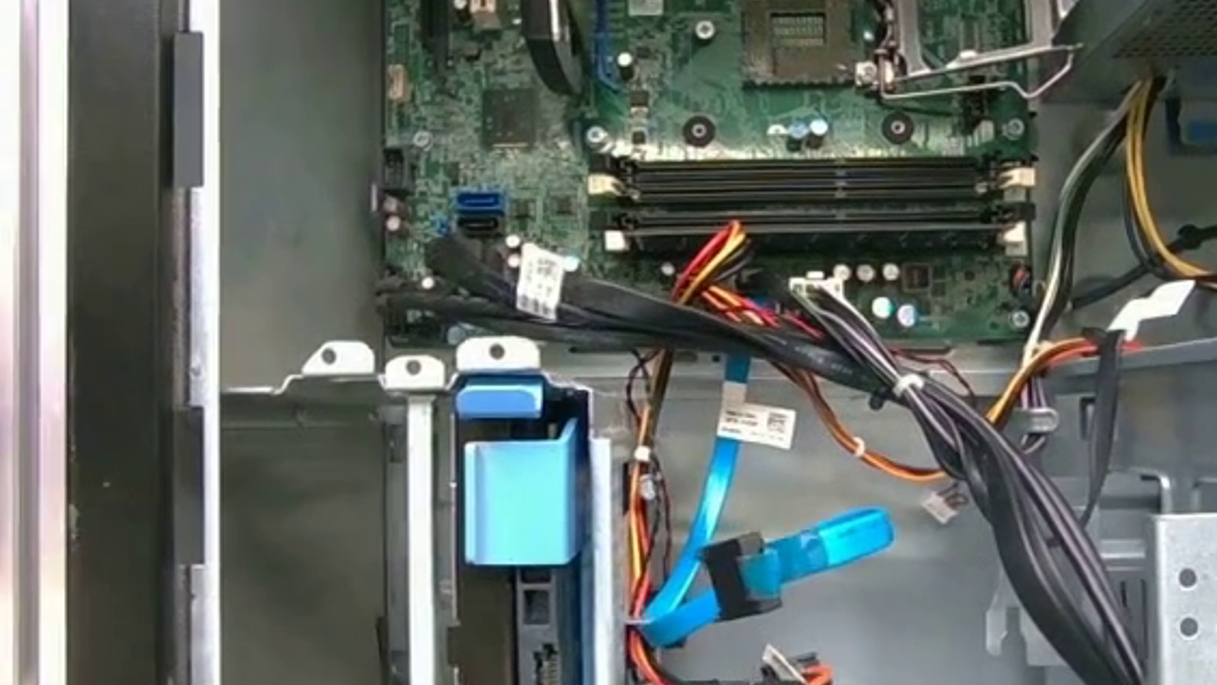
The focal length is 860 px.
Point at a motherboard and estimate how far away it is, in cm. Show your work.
Location: (642, 59)
Edge pixels: (386, 106), (1028, 106)
Apparent size = 1028 - 386 = 642 px
Real size ≈ 24.3 cm
Depth = focal length * real size / apparent size = 860 * 24.3 / 642 = 32.6 cm
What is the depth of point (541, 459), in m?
0.181
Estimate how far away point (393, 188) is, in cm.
31.5
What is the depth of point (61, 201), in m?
0.170
